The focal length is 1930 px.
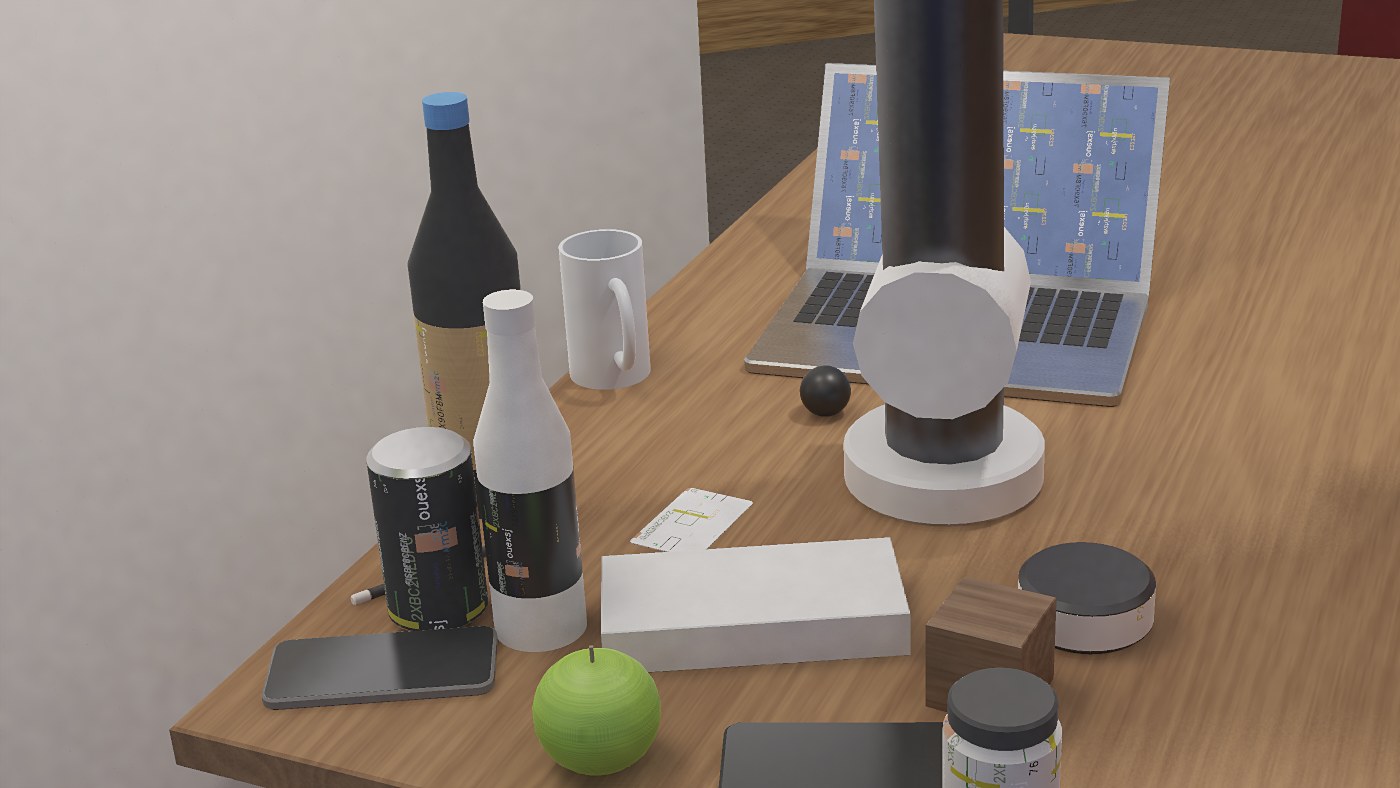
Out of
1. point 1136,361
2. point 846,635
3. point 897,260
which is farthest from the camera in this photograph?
point 1136,361

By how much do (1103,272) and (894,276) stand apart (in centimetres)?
43.9

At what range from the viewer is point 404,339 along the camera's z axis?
2039 millimetres

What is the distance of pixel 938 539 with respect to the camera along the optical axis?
52.22 inches

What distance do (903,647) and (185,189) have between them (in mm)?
818

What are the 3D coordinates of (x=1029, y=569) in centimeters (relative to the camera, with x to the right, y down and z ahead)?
(20.8, 11.1, 121.9)

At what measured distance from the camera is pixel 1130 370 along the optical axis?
1.549 m

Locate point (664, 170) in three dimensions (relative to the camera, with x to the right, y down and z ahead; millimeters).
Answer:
(-48, -300, 2589)

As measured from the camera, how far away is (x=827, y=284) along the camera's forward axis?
5.597 ft

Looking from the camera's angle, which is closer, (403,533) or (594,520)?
(403,533)

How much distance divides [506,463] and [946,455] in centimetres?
34.0

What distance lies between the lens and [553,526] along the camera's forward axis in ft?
3.909

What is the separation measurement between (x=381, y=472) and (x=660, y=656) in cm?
20.8

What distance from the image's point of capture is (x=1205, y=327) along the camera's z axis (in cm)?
161.6

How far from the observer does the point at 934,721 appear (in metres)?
1.138

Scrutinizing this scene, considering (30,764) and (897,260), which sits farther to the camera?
(30,764)

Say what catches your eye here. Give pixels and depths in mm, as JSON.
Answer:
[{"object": "cube", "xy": [988, 635], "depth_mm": 1111}, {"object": "can", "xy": [1093, 595], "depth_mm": 1188}]

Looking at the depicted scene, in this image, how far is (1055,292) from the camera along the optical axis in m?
1.666
